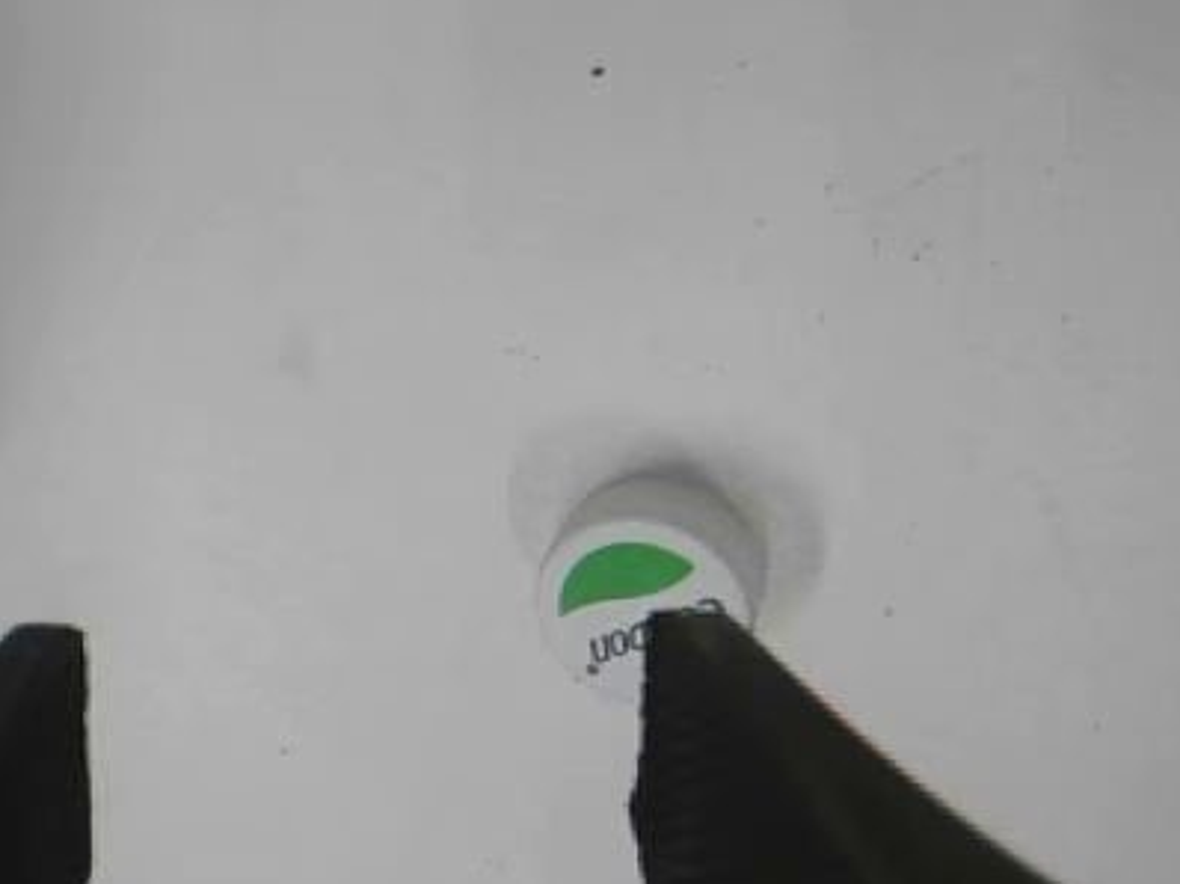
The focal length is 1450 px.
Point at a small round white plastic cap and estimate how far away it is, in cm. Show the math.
Position in the image: (653, 547)
Opposite edges: (552, 642), (735, 516)
Size in the image = √((735 - 552)² + (642 - 516)²) = 222 px
Physical size ≈ 3.1 cm
Depth = focal length · physical size / size in the image = 1450 · 3.1 / 222 = 20.2 cm
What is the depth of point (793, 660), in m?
0.21
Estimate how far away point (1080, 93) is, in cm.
17.1
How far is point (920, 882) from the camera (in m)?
0.08
